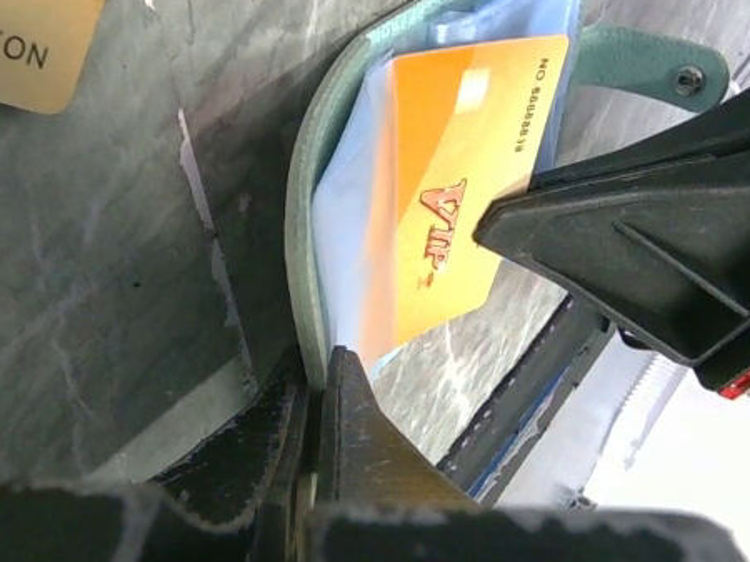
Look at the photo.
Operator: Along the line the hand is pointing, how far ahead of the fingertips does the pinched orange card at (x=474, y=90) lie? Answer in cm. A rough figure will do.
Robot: 5
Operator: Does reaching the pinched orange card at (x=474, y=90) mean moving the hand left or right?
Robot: right
